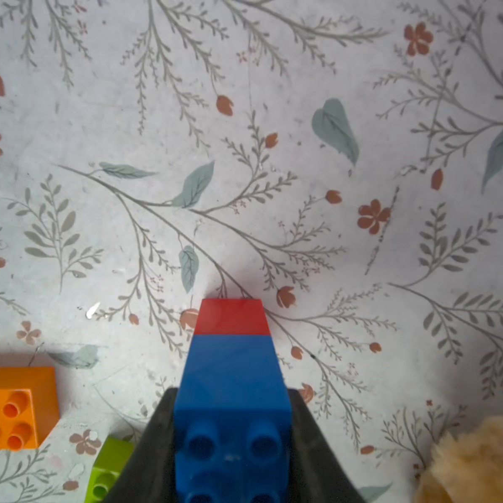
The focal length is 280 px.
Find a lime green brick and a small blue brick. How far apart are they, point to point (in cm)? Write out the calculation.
Lime green brick: at (116, 449), depth ≈ 15.9 cm
Small blue brick: at (231, 405), depth ≈ 7.6 cm
Gap across the image ≈ 9.3 cm
Depth gap = 15.9 - 7.6 = 8.3 cm
Total distance = sqrt(gap across the image^2 + depth gap^2) = sqrt(9.3^2 + 8.3^2) = 12.5 cm
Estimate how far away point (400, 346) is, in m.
0.16
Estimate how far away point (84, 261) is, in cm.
14.9
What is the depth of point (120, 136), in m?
0.14
